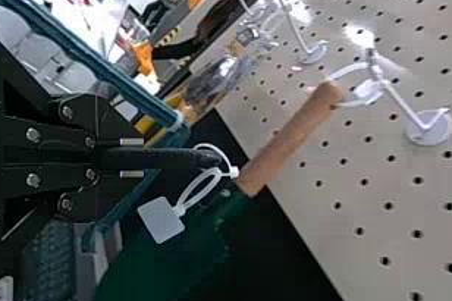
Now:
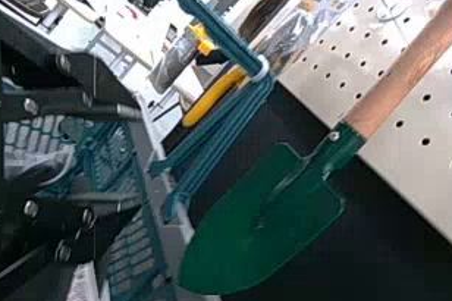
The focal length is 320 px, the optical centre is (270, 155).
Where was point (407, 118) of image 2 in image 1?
[308, 160]
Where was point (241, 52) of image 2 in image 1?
[155, 108]
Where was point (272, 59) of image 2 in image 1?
[197, 98]
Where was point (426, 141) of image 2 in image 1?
[319, 183]
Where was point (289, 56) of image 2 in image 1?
[215, 95]
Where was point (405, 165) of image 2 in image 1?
[301, 202]
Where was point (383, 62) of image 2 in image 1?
[298, 104]
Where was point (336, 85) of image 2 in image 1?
[259, 120]
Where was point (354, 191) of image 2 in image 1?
[262, 220]
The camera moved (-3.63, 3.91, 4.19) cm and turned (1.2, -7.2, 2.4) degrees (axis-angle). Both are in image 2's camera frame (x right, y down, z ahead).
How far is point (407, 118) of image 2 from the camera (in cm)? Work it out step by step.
Match in image 1: (308, 160)
Lens distortion: small
With the camera's turn undone = (308, 160) rotated by (-1.2, 7.2, -2.4) degrees = (350, 164)
Disparity in x = 350 - 407 = -57 px
Pixels from centre = 350 - 270 = 80 px
Depth = (focal length × move right - pixels from centre × move ahead) / disparity = (320 × (-3.63) - 80 × 4.19) / (-57) = (-1161.6 - 335.2) / (-57) = -1496.8 / (-57) = 26.3 cm
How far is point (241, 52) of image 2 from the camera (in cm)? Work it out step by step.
Match in image 1: (155, 108)
Lens distortion: small
With the camera's turn undone = (155, 108) rotated by (-1.2, 7.2, -2.4) degrees = (197, 120)
Disparity in y = 120 - 52 = 68 px
Pixels from centre = 120 - 155 = -35 px
Depth = (focal length × move down - pixels from centre × move ahead) / disparity = (320 × 3.91 - (-35) × 4.19) / 68 = (1251.2 - (-146.65)) / 68 = 1397.85 / 68 = 20.6 cm
